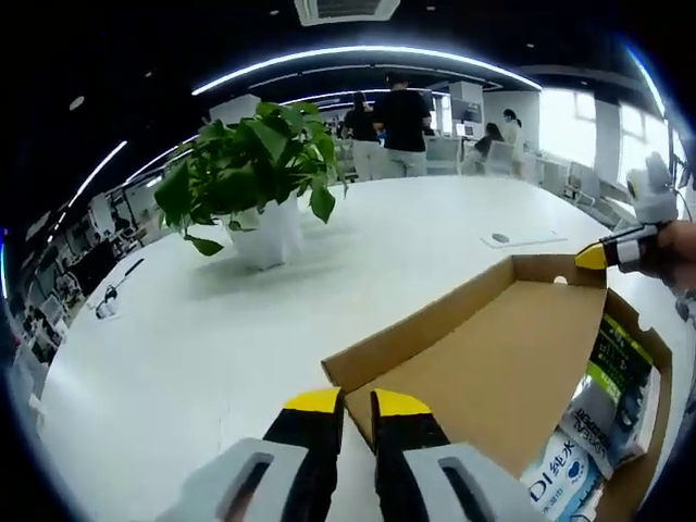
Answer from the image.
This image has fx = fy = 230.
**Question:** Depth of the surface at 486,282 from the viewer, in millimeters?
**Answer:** Approximately 258 mm.

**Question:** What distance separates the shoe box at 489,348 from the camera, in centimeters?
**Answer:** Approximately 18.1 cm.

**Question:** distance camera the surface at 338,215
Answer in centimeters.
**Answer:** Approximately 58.6 cm.

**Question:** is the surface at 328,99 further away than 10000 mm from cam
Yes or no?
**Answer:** No.

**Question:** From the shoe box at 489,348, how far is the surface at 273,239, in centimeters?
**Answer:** Approximately 36.2 cm.

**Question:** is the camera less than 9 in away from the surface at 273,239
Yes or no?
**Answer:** No.

